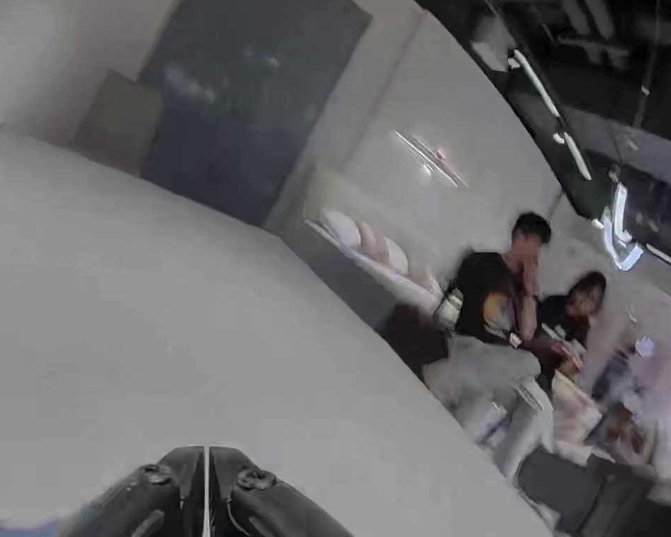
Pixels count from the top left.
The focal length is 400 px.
| depth of the surface at (416, 296) | 264.7 cm |
| the surface at (361, 339) vs the surface at (64, 444) farther | The surface at (361, 339) |
| sensor-to-surface at (48, 338) distance | 31.7 cm |
| the surface at (55, 368) camera range | 29.2 cm |
| measured distance the surface at (48, 338) to the surface at (353, 422) | 42.3 cm |
| true distance the surface at (64, 444) to the surface at (439, 462) | 56.9 cm |
| depth to the surface at (439, 462) | 61.3 cm |
| depth reading for the surface at (353, 422) | 56.1 cm |
